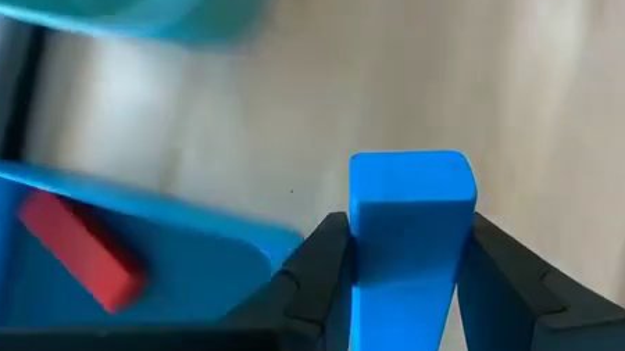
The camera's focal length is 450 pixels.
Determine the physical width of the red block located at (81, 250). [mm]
It's about 26mm across.
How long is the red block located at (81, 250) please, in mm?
78mm.
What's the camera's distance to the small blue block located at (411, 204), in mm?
It's 84mm away.
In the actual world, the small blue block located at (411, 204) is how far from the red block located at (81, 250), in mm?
Just about 216mm.
